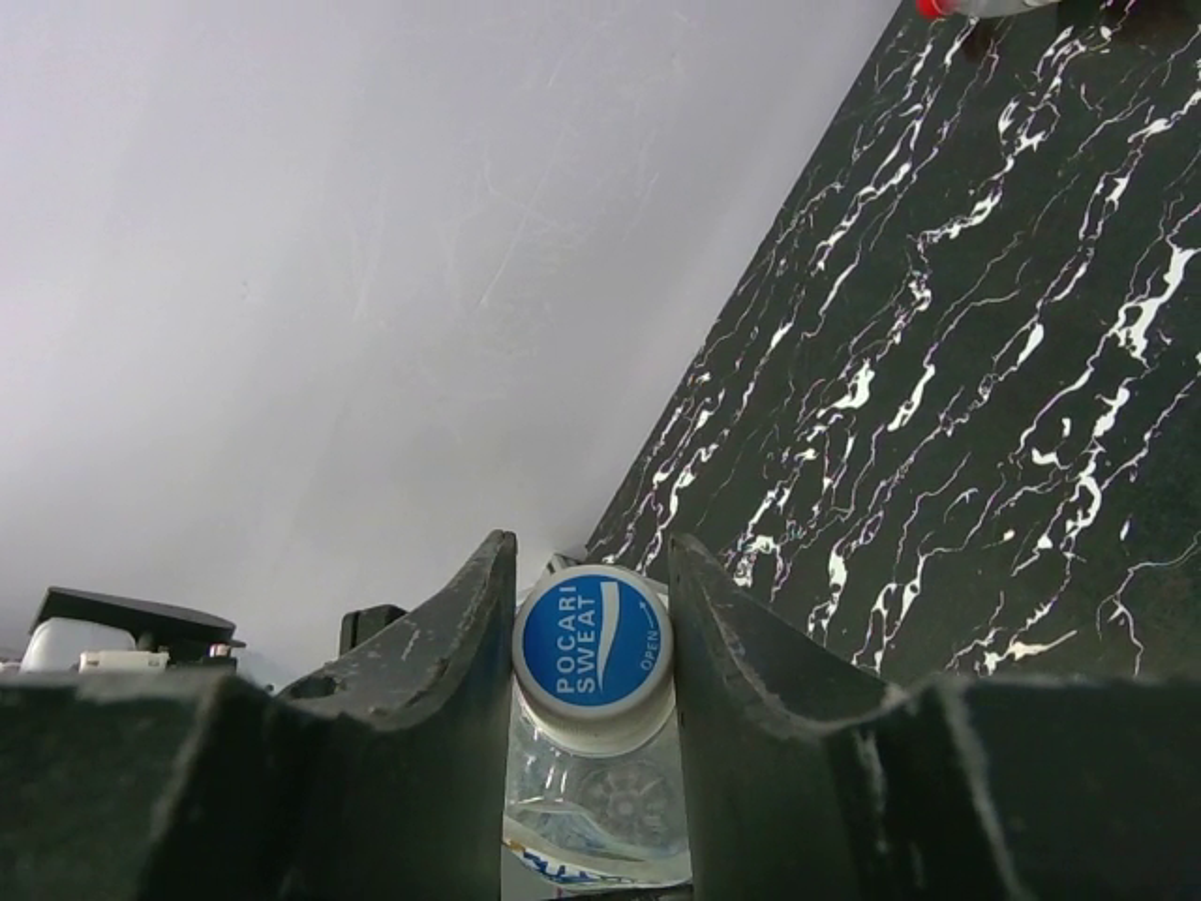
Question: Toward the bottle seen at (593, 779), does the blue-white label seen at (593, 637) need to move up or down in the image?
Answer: down

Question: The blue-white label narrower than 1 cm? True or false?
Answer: false

